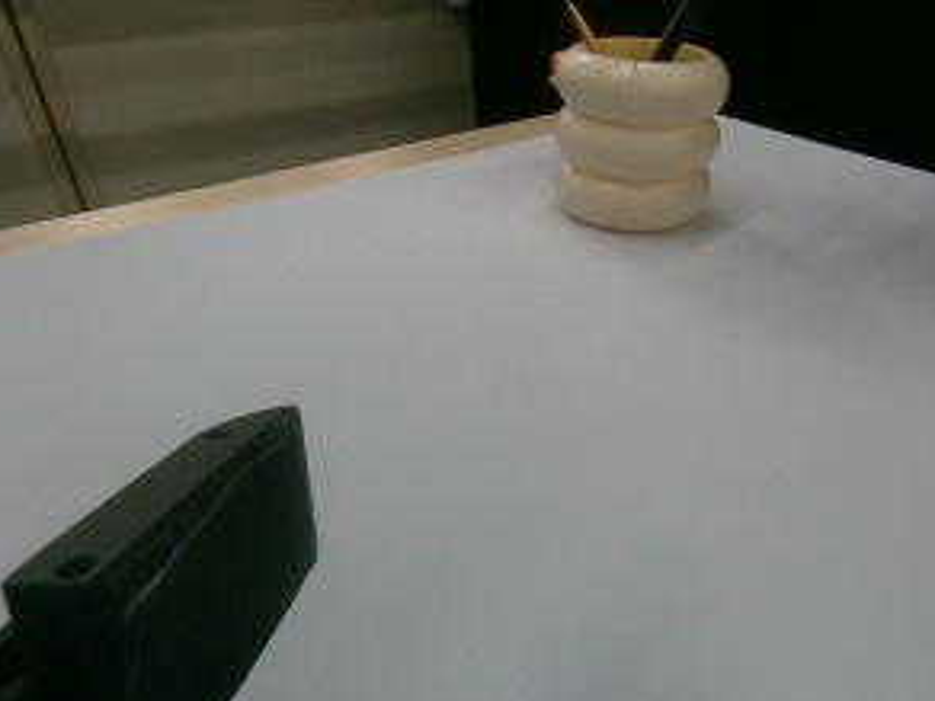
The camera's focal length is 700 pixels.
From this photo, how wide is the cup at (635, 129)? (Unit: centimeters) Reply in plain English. That'd be about 9.8 cm.
